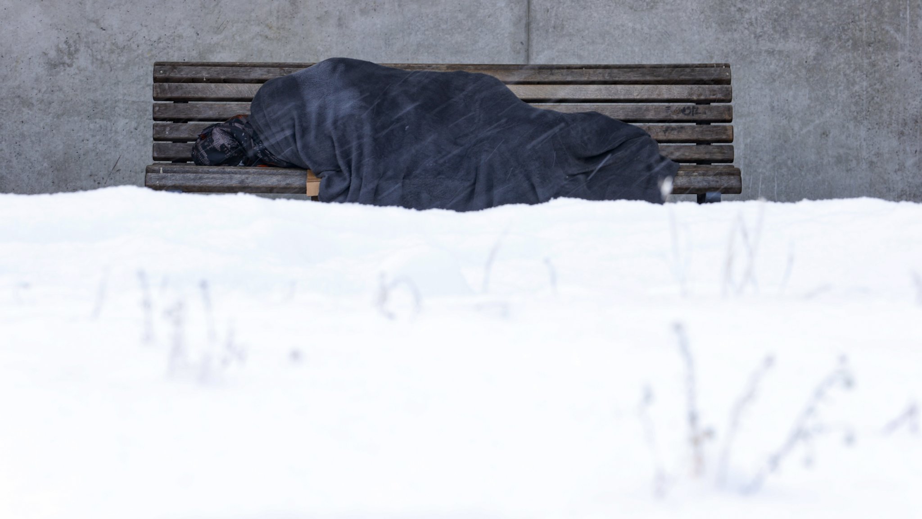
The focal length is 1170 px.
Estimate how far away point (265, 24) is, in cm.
465.5
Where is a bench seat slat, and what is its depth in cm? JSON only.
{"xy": [311, 182], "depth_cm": 371.4}
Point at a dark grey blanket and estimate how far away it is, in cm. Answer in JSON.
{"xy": [445, 139], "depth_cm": 373.8}
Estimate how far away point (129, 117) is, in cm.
465.2
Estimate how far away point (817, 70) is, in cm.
465.8
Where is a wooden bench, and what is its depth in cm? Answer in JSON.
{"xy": [560, 89], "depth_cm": 415.9}
